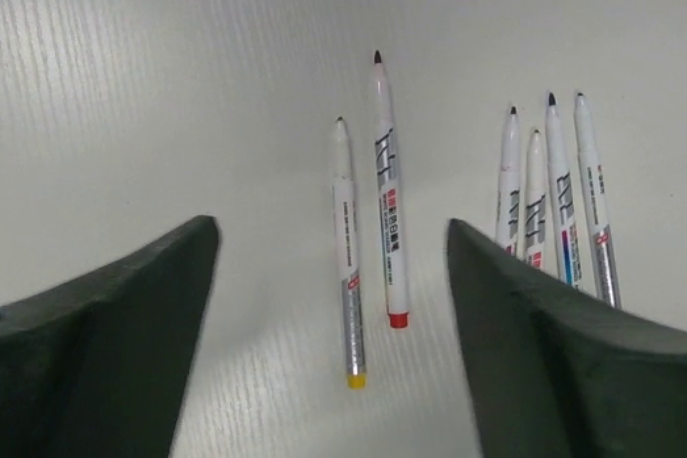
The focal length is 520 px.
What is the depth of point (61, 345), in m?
0.070
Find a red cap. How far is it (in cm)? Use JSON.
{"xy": [397, 320], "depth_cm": 25.0}
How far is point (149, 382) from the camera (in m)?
0.100
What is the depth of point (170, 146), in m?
0.234
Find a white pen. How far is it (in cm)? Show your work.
Position in the image: (385, 131)
Edges: (377, 51), (399, 327)
Span in the image = sqrt((399 - 377)^2 + (327 - 51)^2) = 277 px
Actual span ≈ 13.5 cm
Depth = focal length * actual span / span in the image = 520 * 13.5 / 277 = 25.3 cm
